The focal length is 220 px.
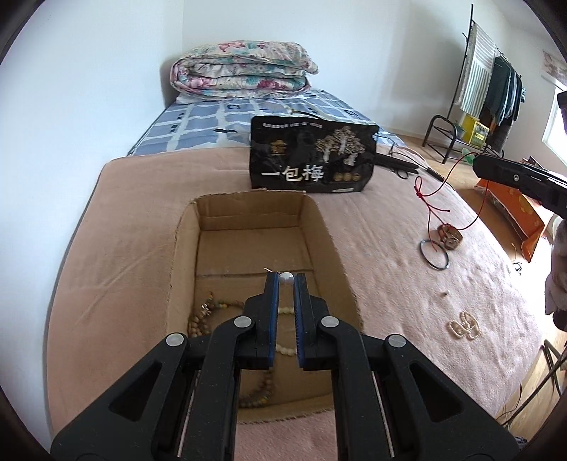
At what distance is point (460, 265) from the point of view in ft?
1.02

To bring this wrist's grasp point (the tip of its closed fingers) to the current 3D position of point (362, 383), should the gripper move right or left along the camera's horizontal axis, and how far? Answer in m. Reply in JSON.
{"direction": "right", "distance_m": 0.023}

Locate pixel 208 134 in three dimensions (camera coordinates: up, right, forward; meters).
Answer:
(0.271, -0.230, 0.598)

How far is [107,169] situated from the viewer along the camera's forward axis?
389 mm

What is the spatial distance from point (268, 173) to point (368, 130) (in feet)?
0.65

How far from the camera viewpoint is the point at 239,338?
70 millimetres

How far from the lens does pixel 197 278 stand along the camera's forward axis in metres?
0.26

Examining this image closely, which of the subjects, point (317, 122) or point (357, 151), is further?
point (357, 151)

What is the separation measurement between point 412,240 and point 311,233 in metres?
0.20

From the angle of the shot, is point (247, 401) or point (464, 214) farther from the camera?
point (464, 214)

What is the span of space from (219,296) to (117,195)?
32.1 centimetres

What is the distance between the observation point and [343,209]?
389 mm

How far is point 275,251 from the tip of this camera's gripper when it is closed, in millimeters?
170

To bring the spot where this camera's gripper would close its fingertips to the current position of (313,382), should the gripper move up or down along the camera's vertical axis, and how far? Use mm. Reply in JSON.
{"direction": "down", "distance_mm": 128}

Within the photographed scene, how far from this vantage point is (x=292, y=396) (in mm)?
169

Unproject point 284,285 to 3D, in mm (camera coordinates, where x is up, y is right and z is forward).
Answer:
(-77, 0, 266)

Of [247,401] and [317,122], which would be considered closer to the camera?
[247,401]

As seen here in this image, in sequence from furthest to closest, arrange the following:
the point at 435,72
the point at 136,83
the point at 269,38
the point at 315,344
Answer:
the point at 435,72 → the point at 269,38 → the point at 136,83 → the point at 315,344

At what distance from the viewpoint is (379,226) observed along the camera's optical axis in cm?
36.5

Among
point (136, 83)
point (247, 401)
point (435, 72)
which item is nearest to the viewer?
point (247, 401)

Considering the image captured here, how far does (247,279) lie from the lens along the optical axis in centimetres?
26.5

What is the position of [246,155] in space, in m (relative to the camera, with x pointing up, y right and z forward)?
(0.161, -0.090, 0.494)

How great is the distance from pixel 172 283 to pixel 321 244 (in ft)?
0.58

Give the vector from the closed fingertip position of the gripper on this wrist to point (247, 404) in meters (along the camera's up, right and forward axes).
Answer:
(-0.139, -0.035, 0.025)

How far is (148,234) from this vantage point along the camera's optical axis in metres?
0.30

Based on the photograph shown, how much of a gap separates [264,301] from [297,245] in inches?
8.63

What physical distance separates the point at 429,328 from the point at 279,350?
209 mm
